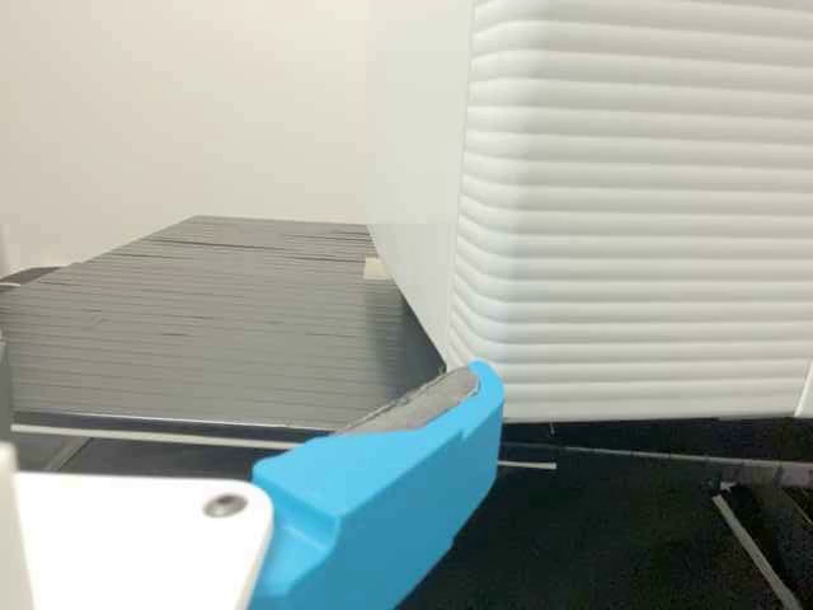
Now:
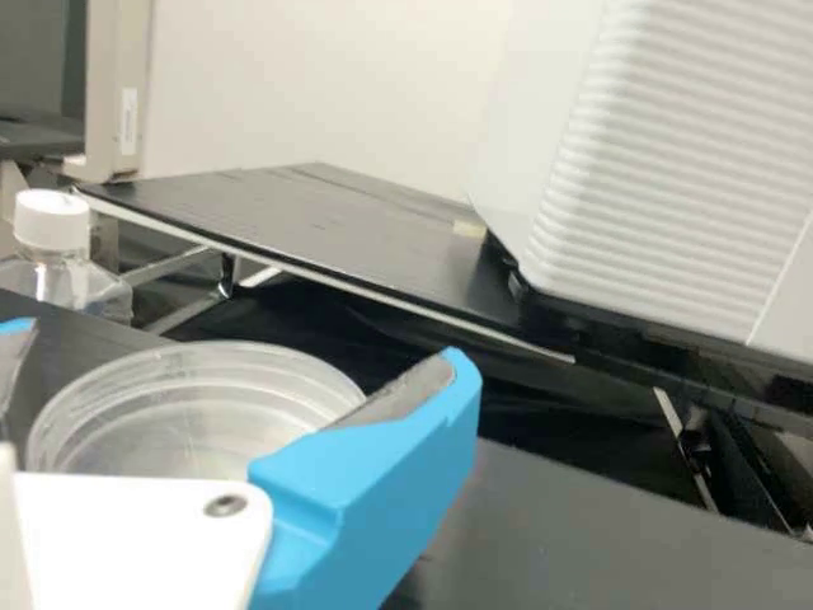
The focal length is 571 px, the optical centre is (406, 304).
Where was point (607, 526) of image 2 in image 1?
out of view
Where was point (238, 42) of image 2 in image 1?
[64, 104]
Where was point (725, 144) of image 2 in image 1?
[717, 152]
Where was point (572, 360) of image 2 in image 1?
[553, 466]
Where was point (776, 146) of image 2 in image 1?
[791, 139]
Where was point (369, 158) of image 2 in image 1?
[252, 199]
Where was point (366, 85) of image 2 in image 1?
[226, 120]
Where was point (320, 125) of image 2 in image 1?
[186, 175]
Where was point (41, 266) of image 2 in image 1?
out of view
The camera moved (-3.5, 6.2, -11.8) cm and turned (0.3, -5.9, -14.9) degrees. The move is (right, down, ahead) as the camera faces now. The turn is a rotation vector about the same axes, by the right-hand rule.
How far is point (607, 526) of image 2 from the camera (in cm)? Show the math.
In image 1: out of view, so can't triangulate
Depth by eye ≈ 19.6 cm
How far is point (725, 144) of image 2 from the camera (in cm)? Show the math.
In image 1: (717, 152)
Lens distortion: small
Corrected for the turn = (717, 152) rotated by (-0.3, 5.9, 14.9) degrees = (828, 244)
Shift in x = 828 - 725 = 103 px
Pixels from centre = 828 - 406 = 422 px
Depth = (focal length × move right - pixels from centre × move ahead) / shift = (571 × (-3.5) - 422 × (-11.8)) / 103 = (-1998.5 - (-4979.6)) / 103 = 2981.1 / 103 = 28.9 cm
